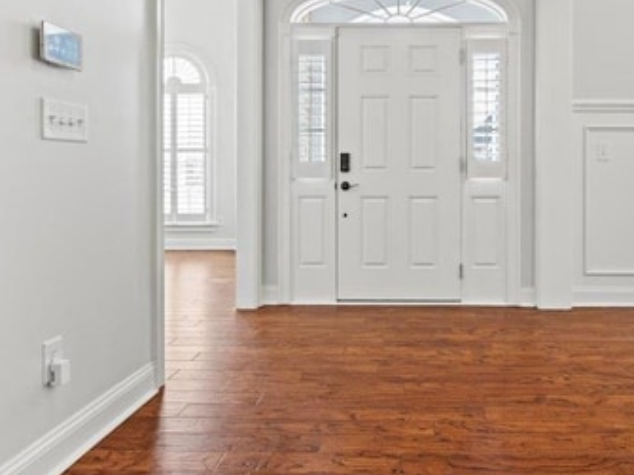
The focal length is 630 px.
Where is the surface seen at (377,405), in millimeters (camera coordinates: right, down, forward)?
(269, 710, 2755)

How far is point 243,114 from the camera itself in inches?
187

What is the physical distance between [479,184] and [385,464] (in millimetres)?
2849

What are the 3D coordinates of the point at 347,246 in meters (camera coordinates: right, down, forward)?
(0.24, 0.06, 4.84)

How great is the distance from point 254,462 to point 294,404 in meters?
0.55

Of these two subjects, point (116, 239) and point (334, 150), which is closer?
point (116, 239)

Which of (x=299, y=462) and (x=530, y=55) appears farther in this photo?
(x=530, y=55)

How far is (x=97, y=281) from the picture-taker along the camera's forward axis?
253 cm

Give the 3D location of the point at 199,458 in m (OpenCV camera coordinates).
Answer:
(-0.39, 0.76, 2.35)

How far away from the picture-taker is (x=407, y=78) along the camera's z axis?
4.64m

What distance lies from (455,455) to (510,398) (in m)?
0.63

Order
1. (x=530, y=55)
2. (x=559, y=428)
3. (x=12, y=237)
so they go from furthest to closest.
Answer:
(x=530, y=55) → (x=559, y=428) → (x=12, y=237)

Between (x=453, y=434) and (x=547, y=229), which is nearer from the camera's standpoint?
(x=453, y=434)

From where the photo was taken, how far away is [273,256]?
16.1 feet

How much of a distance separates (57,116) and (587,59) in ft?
12.4

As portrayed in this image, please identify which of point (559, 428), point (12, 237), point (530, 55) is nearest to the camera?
point (12, 237)

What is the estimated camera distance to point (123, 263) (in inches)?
108

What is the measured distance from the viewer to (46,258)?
7.18ft

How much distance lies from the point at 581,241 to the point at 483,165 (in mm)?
952

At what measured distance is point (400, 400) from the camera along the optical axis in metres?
2.81

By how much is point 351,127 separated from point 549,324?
6.63 feet

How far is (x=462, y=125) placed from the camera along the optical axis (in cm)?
460

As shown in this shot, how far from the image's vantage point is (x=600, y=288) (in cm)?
458
